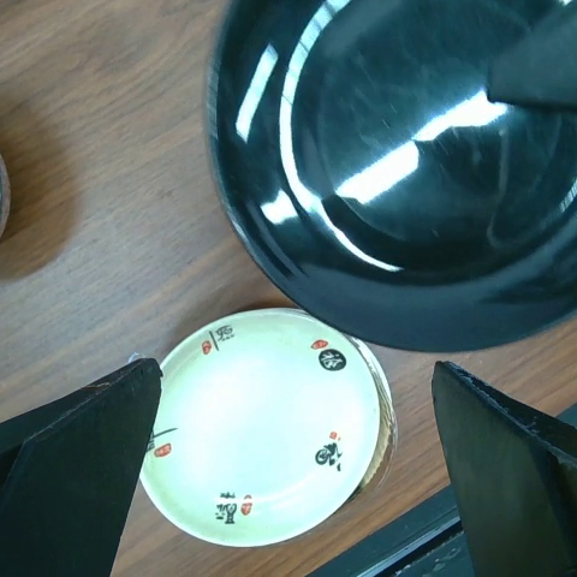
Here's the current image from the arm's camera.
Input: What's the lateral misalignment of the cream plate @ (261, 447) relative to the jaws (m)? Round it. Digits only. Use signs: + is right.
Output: -0.03
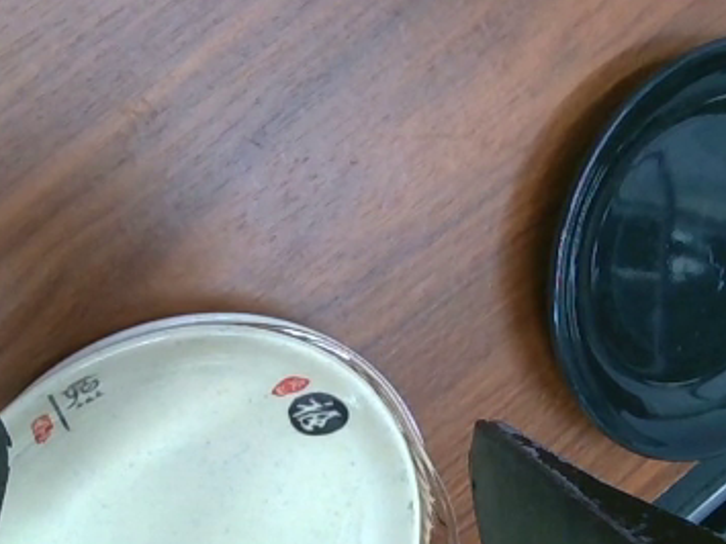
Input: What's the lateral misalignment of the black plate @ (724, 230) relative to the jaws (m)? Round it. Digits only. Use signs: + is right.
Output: 0.17
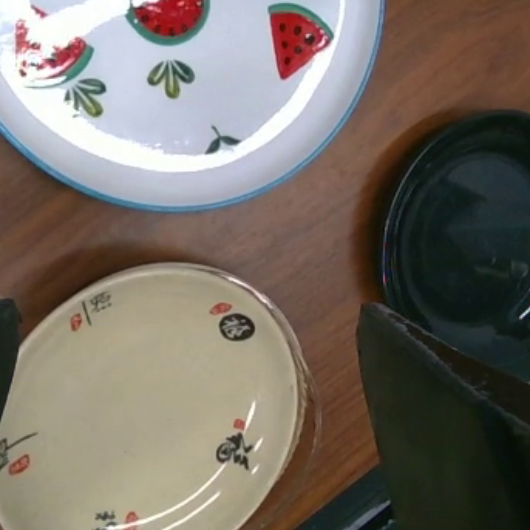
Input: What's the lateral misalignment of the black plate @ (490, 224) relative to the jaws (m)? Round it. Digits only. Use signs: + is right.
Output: 0.17
